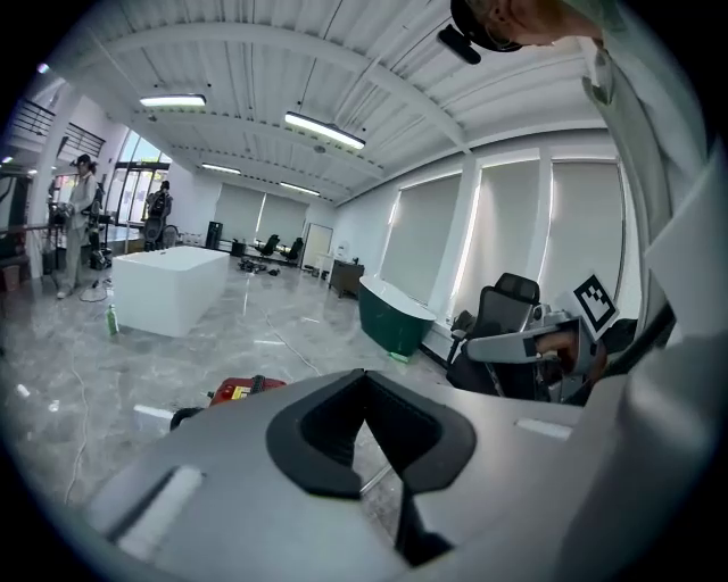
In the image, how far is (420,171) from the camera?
8.891 ft

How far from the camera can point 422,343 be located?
208.5 cm

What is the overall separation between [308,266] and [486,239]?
5.655m

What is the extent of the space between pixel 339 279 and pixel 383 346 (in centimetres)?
224.2

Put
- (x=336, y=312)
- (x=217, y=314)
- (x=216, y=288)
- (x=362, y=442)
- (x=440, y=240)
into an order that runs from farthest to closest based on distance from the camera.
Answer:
(x=336, y=312) > (x=440, y=240) > (x=216, y=288) > (x=217, y=314) > (x=362, y=442)

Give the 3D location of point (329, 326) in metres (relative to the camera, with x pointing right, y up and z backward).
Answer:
(-0.435, -0.507, -2.126)

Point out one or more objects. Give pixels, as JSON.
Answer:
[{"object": "white block", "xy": [171, 289]}]

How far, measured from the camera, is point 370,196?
418.4 centimetres

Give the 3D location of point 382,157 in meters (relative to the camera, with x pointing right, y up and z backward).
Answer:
(0.371, 2.496, -2.810)

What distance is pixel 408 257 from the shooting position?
2.888 m

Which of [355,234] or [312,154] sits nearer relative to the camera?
[312,154]

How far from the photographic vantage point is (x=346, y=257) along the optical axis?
188.19 inches

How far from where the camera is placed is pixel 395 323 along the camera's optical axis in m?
1.803

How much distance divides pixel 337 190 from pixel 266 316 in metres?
4.458

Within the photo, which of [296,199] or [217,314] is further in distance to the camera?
[296,199]

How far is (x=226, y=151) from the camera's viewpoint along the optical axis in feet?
9.889

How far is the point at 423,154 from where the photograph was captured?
7.610 ft

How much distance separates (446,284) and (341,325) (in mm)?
1463
